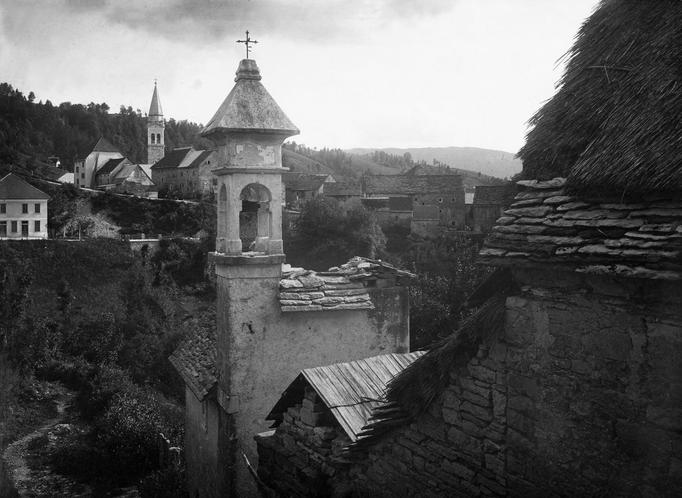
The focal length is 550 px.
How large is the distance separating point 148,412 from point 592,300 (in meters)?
18.4

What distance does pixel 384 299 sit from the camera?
9.85 m

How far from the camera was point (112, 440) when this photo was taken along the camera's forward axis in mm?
17219

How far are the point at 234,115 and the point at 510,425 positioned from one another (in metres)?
7.08

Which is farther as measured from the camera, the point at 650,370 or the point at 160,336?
the point at 160,336

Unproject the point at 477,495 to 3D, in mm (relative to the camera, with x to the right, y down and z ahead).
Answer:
(1032, 1868, 4180)

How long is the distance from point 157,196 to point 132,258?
729 inches

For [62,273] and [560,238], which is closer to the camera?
[560,238]

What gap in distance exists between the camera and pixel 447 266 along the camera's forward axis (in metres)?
38.2

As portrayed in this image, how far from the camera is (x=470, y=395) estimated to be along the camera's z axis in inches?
166

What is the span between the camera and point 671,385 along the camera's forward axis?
3125 millimetres

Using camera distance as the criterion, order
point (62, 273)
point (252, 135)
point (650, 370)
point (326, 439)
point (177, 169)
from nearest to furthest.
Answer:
1. point (650, 370)
2. point (326, 439)
3. point (252, 135)
4. point (62, 273)
5. point (177, 169)

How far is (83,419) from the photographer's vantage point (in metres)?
21.8

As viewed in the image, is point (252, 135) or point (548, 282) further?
point (252, 135)

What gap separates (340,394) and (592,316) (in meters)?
3.30

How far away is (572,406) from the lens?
141 inches

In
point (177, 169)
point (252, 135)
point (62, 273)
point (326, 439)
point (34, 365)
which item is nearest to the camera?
point (326, 439)

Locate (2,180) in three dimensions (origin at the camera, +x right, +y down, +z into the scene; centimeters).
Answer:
(-2312, -468, 3775)

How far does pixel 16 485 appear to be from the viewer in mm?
15008

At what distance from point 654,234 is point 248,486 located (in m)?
7.57

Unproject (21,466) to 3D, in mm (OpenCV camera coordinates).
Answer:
(-9601, 6525, 16594)

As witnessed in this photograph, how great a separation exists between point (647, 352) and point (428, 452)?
2044mm

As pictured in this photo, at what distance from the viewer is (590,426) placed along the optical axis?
11.4ft
